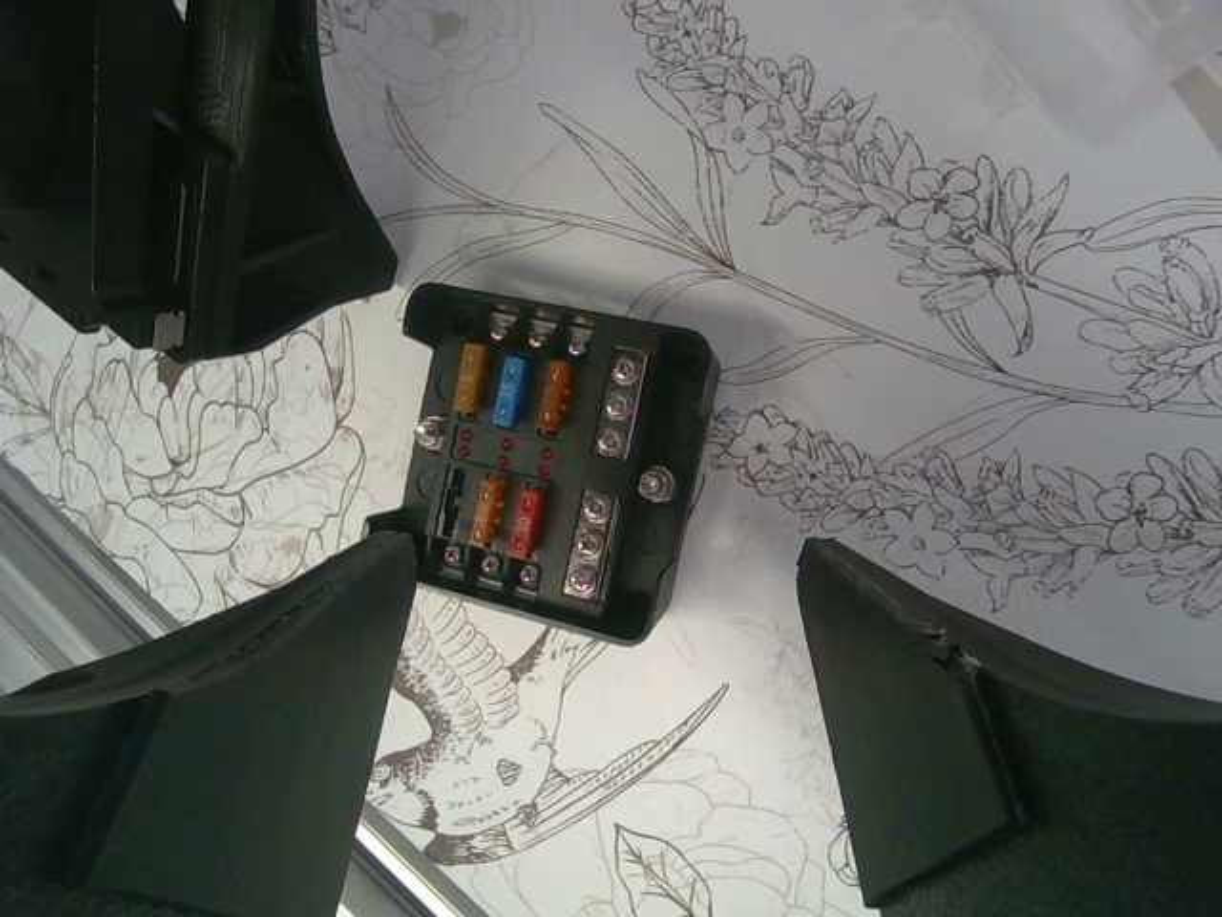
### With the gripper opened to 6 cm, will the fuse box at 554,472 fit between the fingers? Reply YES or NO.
NO.

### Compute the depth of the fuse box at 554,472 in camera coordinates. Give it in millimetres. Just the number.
211

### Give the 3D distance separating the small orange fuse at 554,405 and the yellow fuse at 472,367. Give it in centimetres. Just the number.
2.6

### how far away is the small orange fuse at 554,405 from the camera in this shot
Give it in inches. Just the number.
8.0

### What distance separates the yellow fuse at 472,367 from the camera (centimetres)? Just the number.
20.8

